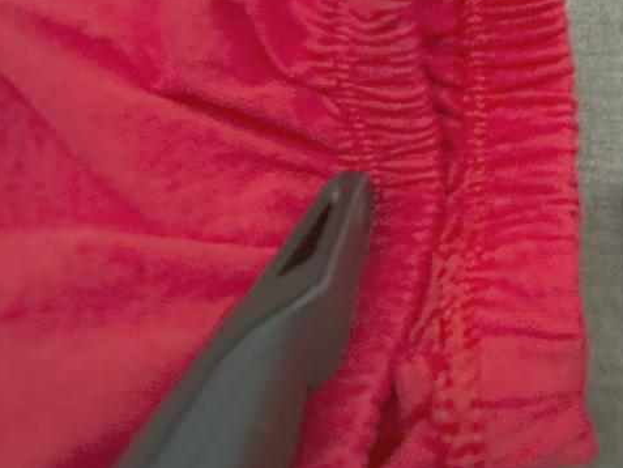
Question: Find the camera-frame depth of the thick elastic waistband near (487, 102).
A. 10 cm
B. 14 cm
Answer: A

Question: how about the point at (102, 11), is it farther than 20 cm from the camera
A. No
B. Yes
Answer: A

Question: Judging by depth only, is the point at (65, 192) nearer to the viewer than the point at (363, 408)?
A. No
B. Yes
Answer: A

